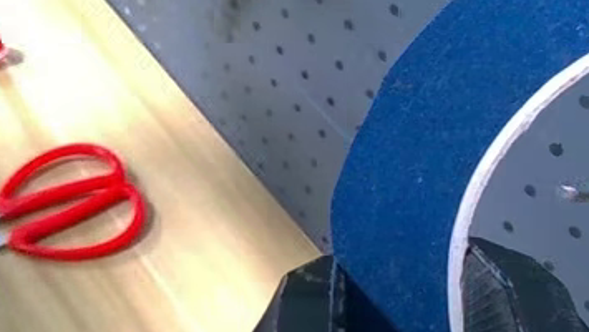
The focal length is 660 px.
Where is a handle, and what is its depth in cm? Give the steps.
Pixel: (108, 188)
Edges: (10, 230), (127, 183)
Size in the image = √((127 - 10)² + (230 - 183)²) = 126 px
Actual size ≈ 7.6 cm
Distance = focal length × actual size / size in the image = 660 × 7.6 / 126 = 39.8 cm
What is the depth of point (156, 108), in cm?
48.4
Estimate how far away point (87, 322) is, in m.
0.369
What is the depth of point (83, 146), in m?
0.442
